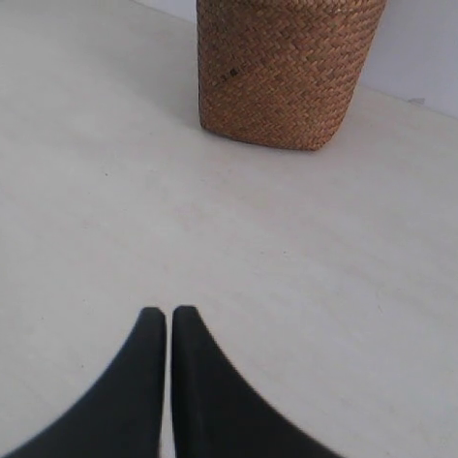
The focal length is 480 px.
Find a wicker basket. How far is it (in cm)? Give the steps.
Location: (282, 68)
Edges: (198, 75), (359, 75)
Size in the image = 359 - 198 = 161 px
Physical size ≈ 17.6 cm
Depth = focal length · physical size / size in the image = 480 · 17.6 / 161 = 52.5 cm
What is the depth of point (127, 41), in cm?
79.2
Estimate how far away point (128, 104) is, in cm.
65.6
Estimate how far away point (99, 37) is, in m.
0.80
